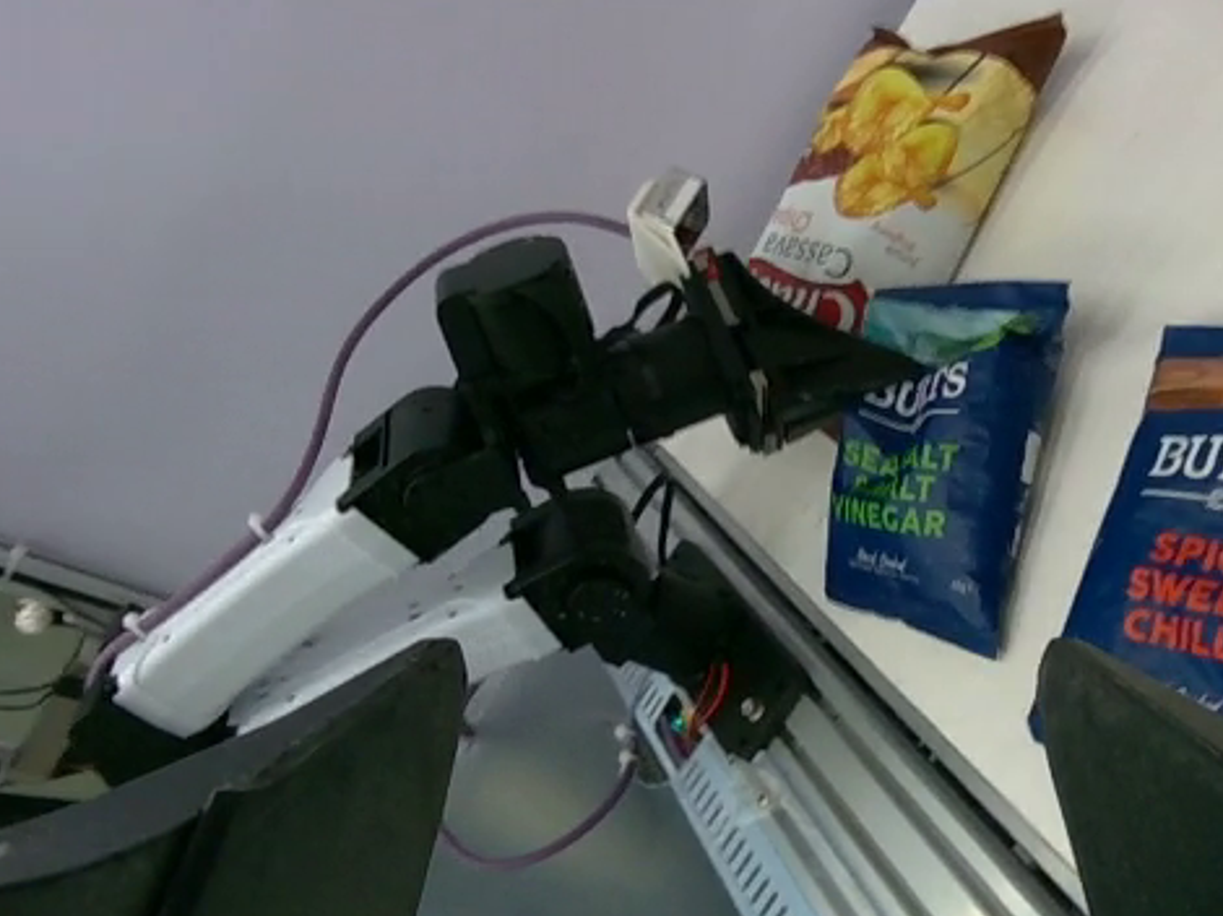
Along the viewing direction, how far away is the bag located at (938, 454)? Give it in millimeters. approximately 508 millimeters
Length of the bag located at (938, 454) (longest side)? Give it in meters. approximately 0.178 meters
